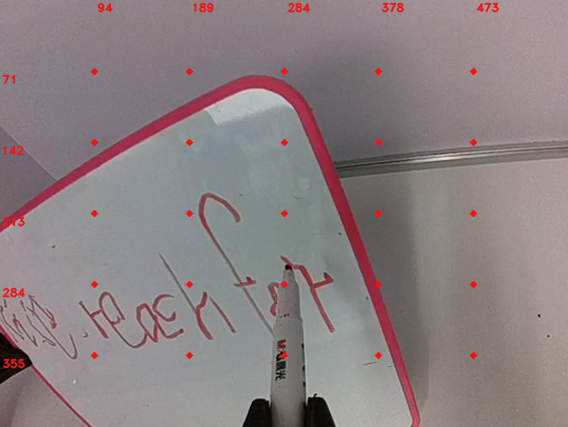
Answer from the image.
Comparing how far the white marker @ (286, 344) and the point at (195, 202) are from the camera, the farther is the point at (195, 202).
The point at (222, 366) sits 23 cm from the camera.
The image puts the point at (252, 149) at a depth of 16 cm.
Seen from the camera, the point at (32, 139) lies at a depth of 65 cm.
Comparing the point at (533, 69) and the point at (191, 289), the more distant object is the point at (533, 69).
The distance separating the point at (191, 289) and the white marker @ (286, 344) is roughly 11 cm.
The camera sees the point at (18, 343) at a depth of 28 cm.
